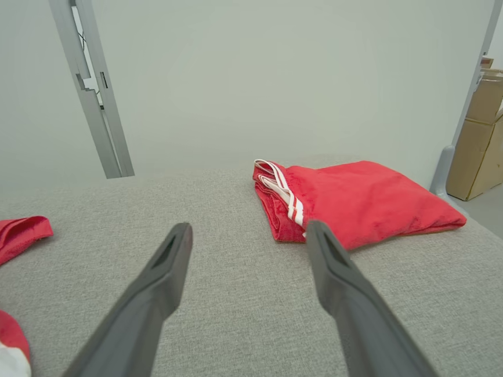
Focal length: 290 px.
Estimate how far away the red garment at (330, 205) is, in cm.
32.5
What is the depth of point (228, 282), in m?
0.254
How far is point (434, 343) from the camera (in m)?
0.205
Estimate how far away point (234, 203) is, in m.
0.365
